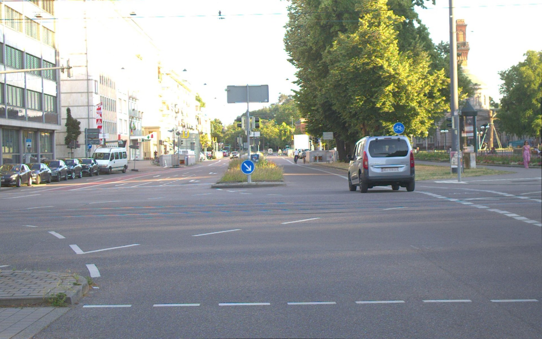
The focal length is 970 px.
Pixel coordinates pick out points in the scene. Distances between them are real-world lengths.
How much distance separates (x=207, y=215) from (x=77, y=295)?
502 inches

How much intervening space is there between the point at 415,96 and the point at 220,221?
39392mm

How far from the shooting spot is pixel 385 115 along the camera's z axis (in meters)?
60.8

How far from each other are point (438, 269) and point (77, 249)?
239 inches

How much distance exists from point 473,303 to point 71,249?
784 centimetres

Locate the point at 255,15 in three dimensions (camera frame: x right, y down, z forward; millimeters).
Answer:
(-377, -4099, 26478)

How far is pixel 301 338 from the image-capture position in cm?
829

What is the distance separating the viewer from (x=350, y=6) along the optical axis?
66.9 m

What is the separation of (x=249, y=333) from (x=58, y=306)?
231 centimetres

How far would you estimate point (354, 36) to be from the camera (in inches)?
2412

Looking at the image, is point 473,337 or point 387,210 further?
point 387,210

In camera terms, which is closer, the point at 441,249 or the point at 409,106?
the point at 441,249

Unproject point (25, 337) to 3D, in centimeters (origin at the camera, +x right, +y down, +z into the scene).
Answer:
(-208, 145, 826)

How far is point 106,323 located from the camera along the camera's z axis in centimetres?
897

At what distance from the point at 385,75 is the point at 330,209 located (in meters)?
36.7

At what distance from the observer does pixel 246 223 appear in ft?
66.5

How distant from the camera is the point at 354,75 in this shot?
5989 cm

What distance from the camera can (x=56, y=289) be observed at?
10.5 metres

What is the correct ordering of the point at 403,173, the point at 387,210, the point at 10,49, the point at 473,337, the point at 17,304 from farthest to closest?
the point at 10,49 > the point at 403,173 > the point at 387,210 > the point at 17,304 > the point at 473,337

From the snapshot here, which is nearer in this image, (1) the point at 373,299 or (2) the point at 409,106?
(1) the point at 373,299

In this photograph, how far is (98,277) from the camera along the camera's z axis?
1226cm

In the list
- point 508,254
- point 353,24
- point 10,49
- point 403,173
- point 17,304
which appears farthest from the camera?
point 10,49

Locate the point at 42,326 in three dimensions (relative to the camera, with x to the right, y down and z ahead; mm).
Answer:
(-2040, 1432, 8695)
